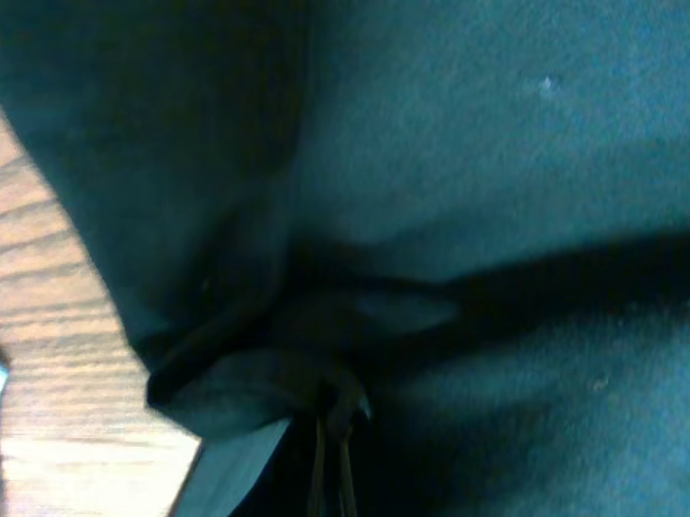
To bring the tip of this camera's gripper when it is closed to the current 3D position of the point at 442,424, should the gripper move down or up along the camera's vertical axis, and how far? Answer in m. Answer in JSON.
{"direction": "down", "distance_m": 0.020}

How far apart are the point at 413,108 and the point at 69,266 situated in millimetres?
101

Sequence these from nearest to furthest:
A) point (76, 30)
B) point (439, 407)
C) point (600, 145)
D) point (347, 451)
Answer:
point (347, 451) → point (76, 30) → point (600, 145) → point (439, 407)

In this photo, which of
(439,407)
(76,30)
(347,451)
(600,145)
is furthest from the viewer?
(439,407)

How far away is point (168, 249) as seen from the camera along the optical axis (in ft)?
0.412

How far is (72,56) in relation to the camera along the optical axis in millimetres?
101

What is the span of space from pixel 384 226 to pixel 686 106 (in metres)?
0.079

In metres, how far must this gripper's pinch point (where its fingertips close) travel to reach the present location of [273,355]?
0.045

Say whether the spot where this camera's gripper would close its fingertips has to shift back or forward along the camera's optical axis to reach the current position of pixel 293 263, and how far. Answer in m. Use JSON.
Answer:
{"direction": "forward", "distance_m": 0.037}

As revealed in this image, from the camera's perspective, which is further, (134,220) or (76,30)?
(134,220)

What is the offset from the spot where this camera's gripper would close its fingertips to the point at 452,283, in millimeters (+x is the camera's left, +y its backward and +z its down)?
(-34, -41, -27)

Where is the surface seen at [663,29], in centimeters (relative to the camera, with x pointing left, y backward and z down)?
(-7.1, -10.4, -5.1)

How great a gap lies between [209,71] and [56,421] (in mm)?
131

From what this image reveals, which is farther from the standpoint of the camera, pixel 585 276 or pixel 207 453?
pixel 207 453

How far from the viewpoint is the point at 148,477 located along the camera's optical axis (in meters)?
0.173

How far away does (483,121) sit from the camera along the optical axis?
4.48 inches

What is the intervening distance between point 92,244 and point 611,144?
138mm

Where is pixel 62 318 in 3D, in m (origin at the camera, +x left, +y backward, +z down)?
(0.084, -0.135, 0.018)

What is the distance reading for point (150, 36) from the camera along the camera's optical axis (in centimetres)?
10.0

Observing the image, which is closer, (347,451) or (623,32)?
(347,451)

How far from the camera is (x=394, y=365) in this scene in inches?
5.59

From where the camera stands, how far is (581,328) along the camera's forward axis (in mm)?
138

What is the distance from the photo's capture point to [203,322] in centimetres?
13.6

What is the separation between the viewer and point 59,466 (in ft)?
0.554

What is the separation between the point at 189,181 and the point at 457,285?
79 millimetres

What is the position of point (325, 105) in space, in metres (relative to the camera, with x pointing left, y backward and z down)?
(0.005, -0.110, -0.036)

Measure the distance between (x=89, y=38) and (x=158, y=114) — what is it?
2.0cm
